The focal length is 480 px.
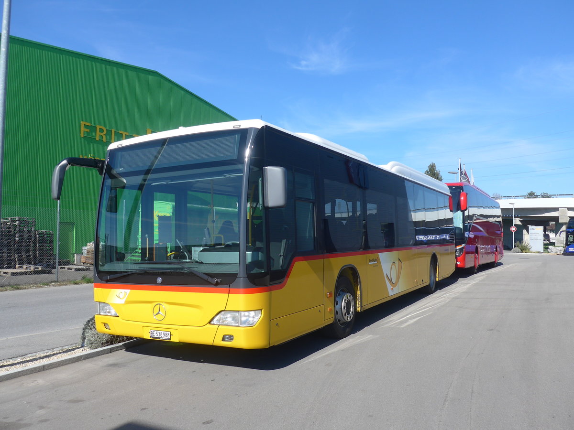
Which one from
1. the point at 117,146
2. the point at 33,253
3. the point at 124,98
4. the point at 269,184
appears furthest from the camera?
the point at 124,98

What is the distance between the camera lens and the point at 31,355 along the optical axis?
6.51 m

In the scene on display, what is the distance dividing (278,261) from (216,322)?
39.9 inches

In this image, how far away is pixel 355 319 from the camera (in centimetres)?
845

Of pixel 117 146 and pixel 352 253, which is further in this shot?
pixel 352 253

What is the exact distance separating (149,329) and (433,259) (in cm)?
956

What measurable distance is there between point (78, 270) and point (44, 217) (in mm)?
3838

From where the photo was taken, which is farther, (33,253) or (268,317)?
(33,253)

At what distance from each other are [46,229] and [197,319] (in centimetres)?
1986

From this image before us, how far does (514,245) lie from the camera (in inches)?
2921

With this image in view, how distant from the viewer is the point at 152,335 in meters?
5.80

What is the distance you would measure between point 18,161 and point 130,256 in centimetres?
2024

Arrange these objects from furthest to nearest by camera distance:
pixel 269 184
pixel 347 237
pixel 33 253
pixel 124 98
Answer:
1. pixel 124 98
2. pixel 33 253
3. pixel 347 237
4. pixel 269 184

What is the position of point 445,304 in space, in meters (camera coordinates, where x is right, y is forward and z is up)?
(3.78, 11.40, -2.13)

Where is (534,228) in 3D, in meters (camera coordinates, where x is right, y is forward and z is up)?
(30.42, 58.84, -1.68)

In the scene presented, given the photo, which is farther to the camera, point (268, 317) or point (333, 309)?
point (333, 309)

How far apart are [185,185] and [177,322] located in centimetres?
168

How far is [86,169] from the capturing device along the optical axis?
25891mm

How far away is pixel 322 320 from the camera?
677cm

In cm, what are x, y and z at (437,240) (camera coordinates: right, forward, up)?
(432, 1373, -74)

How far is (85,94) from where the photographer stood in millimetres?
25750

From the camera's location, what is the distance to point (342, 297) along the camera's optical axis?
752cm

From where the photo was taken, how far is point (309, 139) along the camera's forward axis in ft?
23.1
